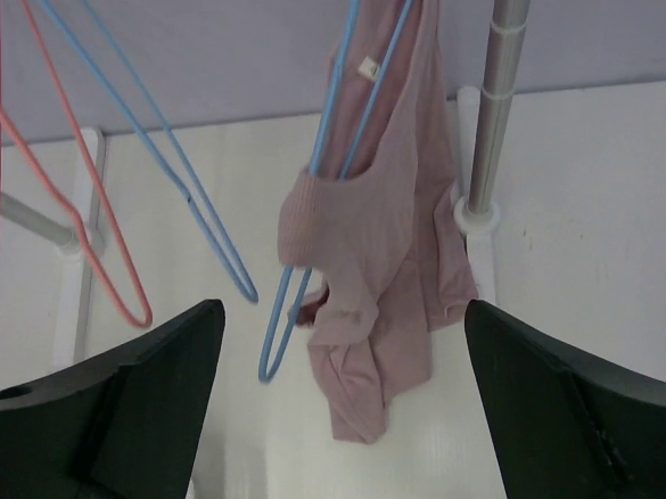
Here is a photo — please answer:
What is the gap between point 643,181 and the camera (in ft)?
1.753

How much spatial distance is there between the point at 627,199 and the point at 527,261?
0.149 m

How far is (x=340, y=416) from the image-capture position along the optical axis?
0.499m

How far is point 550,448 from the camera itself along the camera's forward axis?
3.42 inches

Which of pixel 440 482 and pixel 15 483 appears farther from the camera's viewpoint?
pixel 440 482

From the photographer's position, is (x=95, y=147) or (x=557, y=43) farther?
(x=95, y=147)

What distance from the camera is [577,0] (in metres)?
0.465

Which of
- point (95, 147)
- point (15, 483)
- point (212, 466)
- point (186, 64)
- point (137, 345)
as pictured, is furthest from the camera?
point (95, 147)

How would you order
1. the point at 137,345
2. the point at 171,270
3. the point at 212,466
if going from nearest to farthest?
the point at 137,345
the point at 212,466
the point at 171,270

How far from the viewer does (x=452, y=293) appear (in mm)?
495

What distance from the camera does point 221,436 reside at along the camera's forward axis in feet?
1.693

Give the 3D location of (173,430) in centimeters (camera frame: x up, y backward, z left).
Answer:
(-4.4, -10.8, 3.9)

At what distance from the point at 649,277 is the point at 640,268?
0.014 meters

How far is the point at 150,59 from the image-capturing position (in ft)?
1.796

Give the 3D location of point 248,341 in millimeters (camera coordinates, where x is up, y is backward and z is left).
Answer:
(-113, -550, 103)

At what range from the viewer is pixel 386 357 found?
50.2 cm

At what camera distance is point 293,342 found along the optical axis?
540 millimetres

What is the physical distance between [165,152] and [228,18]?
0.248 metres

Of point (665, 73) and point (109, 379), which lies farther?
point (665, 73)

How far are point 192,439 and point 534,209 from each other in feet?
1.716

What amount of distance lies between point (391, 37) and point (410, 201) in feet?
0.524

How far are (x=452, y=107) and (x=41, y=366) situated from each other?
2.117ft

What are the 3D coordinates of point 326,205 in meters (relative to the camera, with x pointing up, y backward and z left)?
(0.020, -0.203, 0.003)
